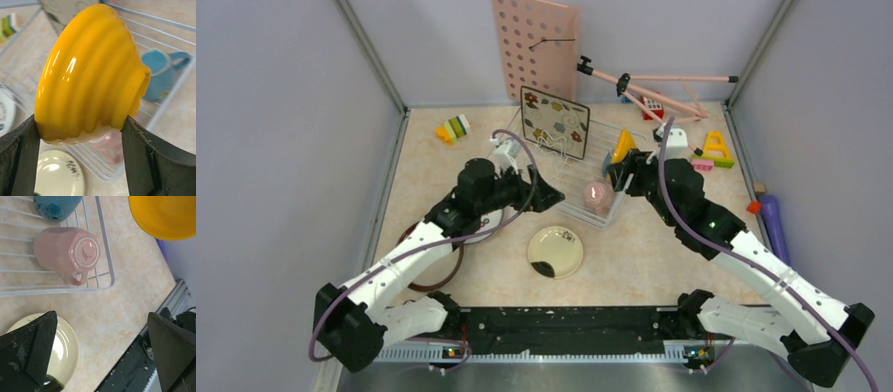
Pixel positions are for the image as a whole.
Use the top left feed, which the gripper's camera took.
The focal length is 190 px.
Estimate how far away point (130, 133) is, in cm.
11.8
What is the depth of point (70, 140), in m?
0.131
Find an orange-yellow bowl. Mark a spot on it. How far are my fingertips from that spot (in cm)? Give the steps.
Where the fingertips would meet: pixel (82, 118), depth ~ 14.9 cm
Orange-yellow bowl: pixel (90, 77), depth ~ 11.6 cm
Forward = object depth - fingertip depth = 11.6 - 14.9 = -3.3 cm
Right of the fingertips ~ 0.6 cm
Down from the fingertips ~ -2.9 cm
Straight-line distance = sqrt(forward**2 + right**2 + down**2) = sqrt((-3.3)**2 + 0.6**2 + (-2.9)**2) = 4.4 cm
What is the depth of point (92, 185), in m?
0.393
